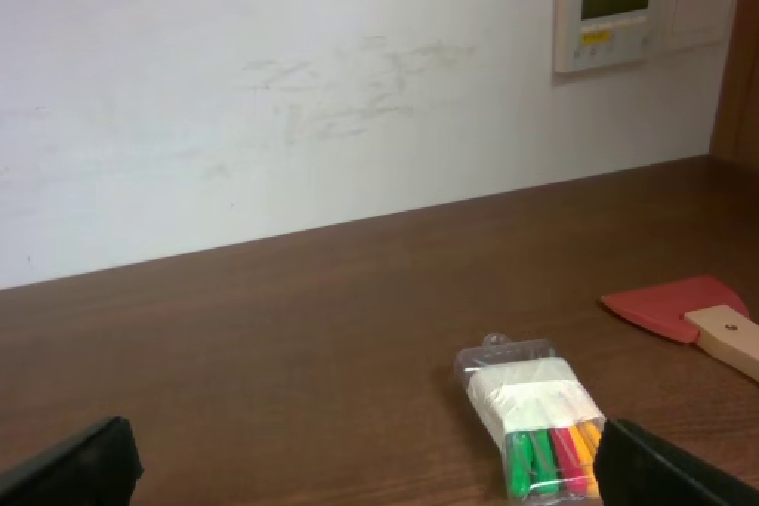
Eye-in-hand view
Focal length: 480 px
* **the orange-bladed scraper left-right offset from the gripper axis:** Right 250 mm
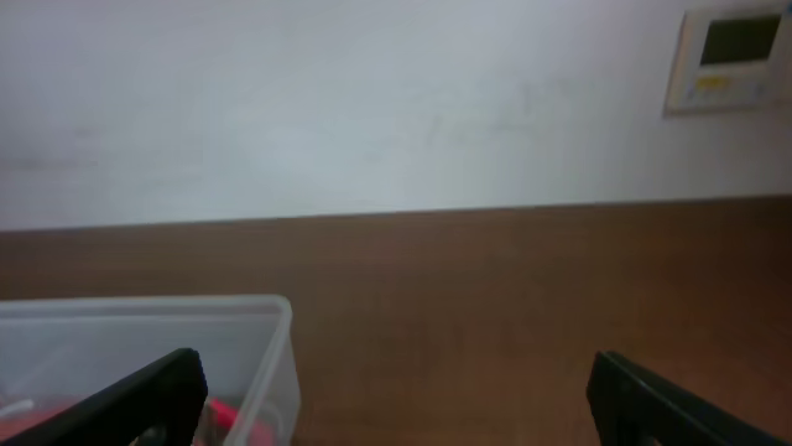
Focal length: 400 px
* **the container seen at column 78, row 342 left-right offset from the gripper axis:** Left 269 mm
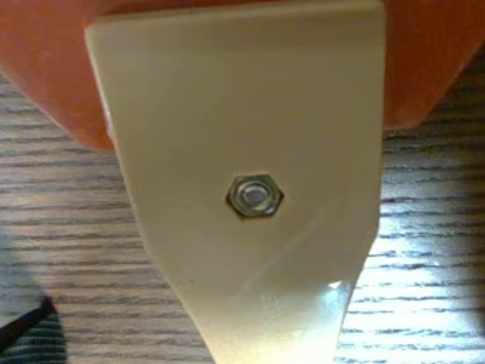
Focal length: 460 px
* **the small hex nut left-right offset from the gripper axis:** Left 2 mm
